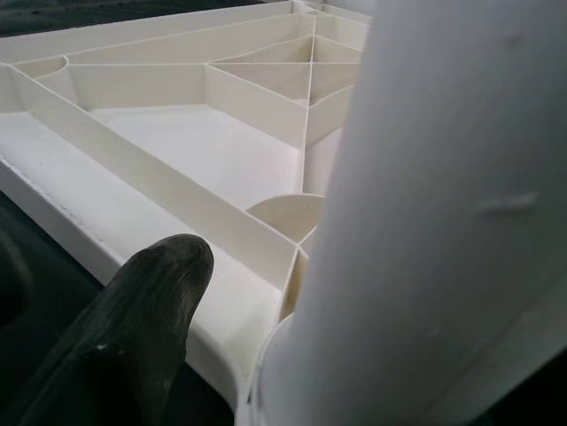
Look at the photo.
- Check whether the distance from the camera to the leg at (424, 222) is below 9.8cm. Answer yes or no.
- Yes.
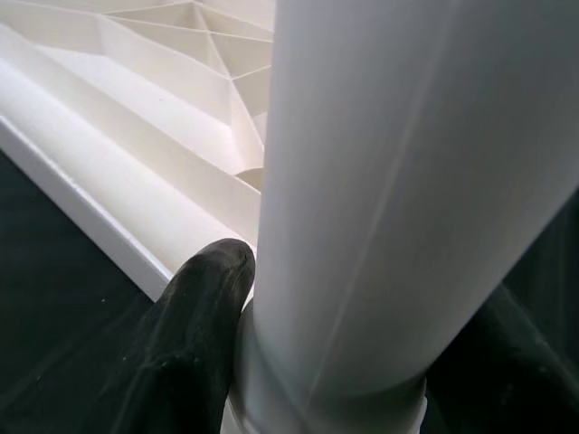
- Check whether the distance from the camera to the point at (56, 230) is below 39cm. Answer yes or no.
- Yes.
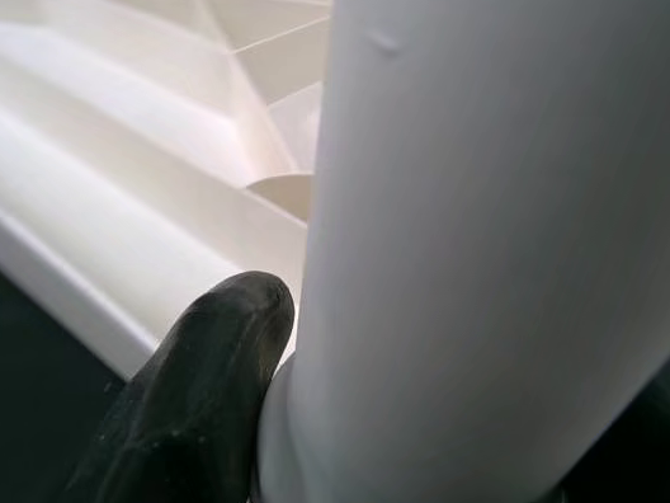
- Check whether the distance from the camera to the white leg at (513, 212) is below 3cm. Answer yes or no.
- No.
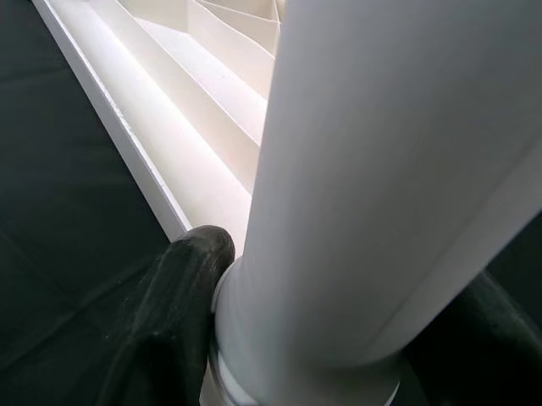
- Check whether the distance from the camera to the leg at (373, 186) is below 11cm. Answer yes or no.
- Yes.
